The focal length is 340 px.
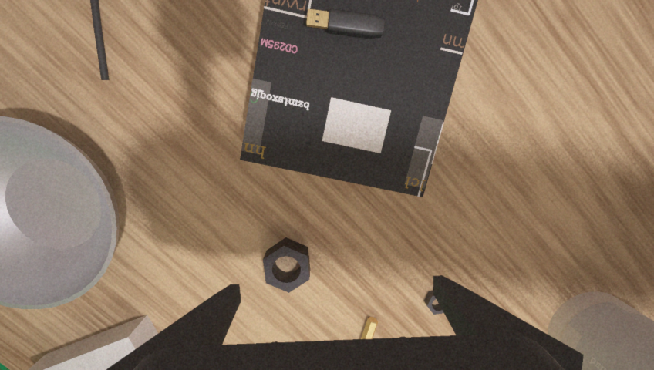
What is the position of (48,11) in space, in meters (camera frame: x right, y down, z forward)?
(-0.182, -0.113, 0.219)

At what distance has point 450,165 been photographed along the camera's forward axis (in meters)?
0.245

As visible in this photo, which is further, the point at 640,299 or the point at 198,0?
the point at 640,299

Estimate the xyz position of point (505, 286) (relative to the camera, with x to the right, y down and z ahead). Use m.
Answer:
(0.142, 0.081, 0.267)

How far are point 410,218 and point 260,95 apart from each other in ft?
0.460

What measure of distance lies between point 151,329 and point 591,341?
326mm

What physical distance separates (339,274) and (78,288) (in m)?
0.182

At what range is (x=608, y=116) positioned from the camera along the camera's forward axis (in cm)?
24.0

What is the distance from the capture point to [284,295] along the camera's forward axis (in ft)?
0.870

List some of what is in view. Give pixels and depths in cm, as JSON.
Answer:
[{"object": "nut", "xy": [281, 275], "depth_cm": 25.2}, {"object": "book", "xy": [355, 91], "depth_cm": 20.3}, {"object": "block", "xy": [99, 348], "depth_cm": 24.2}, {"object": "bowl", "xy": [51, 218], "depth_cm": 24.4}, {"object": "plug", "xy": [347, 23], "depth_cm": 18.3}]

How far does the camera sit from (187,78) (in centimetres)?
22.9

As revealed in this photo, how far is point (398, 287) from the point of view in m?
0.265

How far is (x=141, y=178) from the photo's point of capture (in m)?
0.243

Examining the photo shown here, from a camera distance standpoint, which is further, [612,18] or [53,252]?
[53,252]

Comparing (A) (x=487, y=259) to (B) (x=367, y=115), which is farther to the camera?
(A) (x=487, y=259)

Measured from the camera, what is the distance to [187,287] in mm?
262

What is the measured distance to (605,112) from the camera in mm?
239

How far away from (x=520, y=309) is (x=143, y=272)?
30.1 cm
